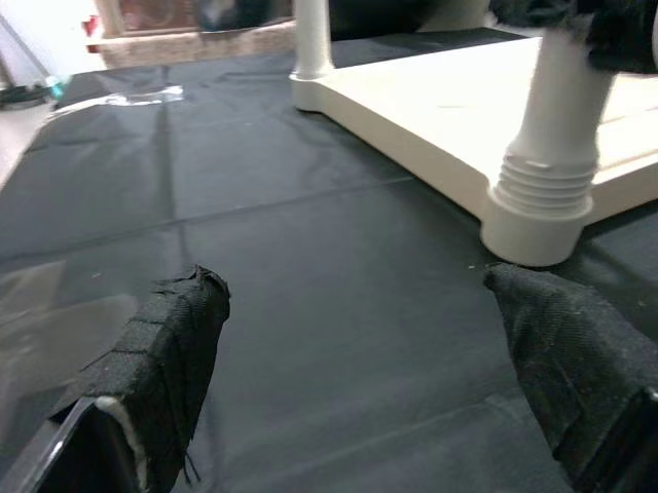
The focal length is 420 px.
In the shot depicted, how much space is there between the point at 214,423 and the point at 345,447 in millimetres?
59

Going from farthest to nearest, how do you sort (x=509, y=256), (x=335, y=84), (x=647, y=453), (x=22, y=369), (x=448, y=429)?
(x=335, y=84) > (x=509, y=256) > (x=22, y=369) > (x=448, y=429) > (x=647, y=453)

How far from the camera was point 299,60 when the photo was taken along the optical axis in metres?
0.483

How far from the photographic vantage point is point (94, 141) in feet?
1.500

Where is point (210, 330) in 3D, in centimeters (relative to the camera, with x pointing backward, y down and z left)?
(-8.9, 1.9, 2.5)

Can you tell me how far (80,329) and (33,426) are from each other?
59mm

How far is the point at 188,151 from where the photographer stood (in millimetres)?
420

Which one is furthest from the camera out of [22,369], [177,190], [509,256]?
[177,190]

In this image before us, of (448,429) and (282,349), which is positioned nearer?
(448,429)

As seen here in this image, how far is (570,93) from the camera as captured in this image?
199mm

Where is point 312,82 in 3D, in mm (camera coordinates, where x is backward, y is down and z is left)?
(-481, -188, 17)

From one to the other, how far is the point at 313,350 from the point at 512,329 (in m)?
0.133

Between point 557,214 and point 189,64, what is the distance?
70.6cm

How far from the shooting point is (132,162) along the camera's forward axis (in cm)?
40.6

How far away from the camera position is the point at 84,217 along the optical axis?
1.081 ft

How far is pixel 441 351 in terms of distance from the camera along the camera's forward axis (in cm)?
20.5

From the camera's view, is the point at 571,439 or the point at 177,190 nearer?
the point at 571,439

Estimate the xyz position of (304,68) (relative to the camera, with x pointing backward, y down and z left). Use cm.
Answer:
(-48.1, -20.5, 2.5)

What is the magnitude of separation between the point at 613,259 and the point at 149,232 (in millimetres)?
318

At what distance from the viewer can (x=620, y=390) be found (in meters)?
0.062

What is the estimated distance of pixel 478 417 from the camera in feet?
0.581

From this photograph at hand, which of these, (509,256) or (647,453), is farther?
(509,256)

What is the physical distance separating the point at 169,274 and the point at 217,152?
0.185m
